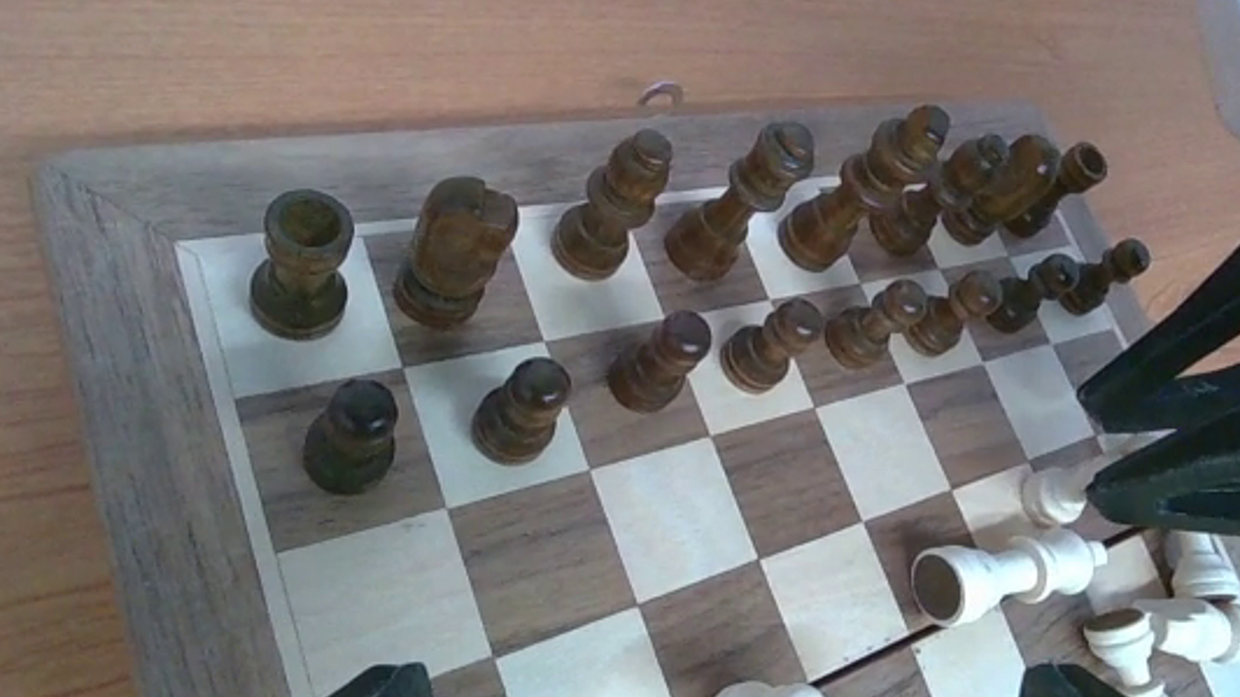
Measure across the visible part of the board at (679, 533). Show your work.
Actual size ≈ 19.8 cm
Edge pixels: (118, 567), (1016, 514)
Size in pixels = sqrt((1016 - 118)^2 + (567 - 514)^2) = 900 px
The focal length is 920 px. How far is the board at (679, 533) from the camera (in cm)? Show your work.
Depth = focal length * actual size / size in pixels = 920 * 19.8 / 900 = 20.2 cm
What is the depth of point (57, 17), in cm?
19.9
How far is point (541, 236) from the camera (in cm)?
20.7
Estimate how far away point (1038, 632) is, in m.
0.229
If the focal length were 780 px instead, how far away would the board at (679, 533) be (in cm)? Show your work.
Depth = focal length * actual size / size in pixels = 780 * 19.8 / 900 = 17.2 cm
